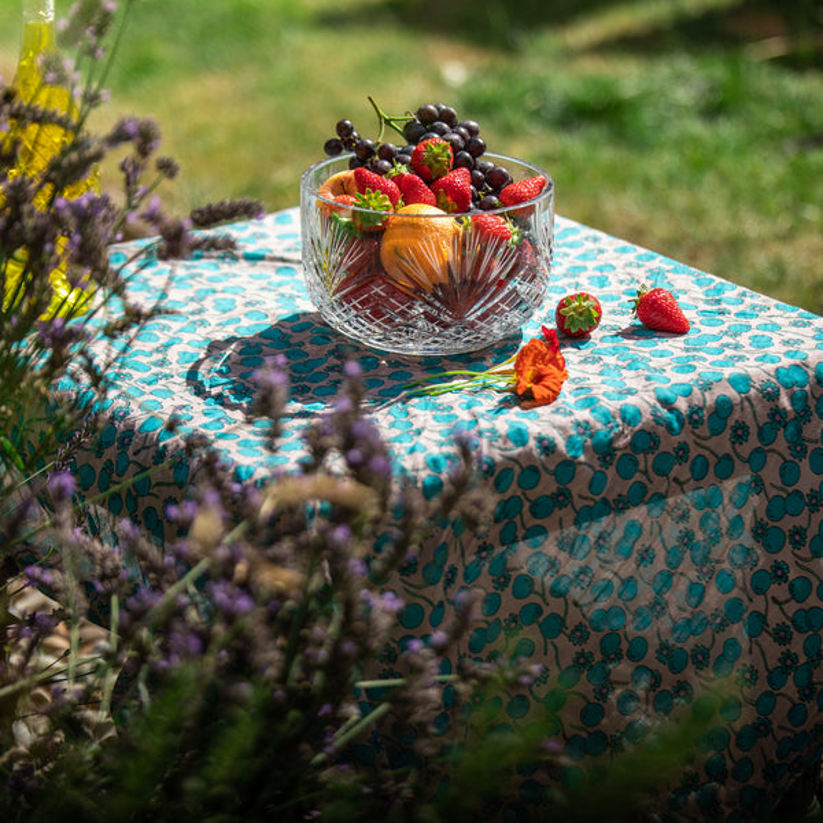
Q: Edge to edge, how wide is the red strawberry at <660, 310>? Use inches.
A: 1.4 in
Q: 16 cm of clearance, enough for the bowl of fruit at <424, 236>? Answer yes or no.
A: No
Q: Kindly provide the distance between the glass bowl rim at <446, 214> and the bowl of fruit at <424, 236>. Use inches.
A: 1.1 in
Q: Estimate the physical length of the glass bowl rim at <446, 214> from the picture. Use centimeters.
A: 20.5 cm
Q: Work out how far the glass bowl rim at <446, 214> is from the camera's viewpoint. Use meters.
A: 1.209 m
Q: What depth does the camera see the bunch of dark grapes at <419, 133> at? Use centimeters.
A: 132.3 cm
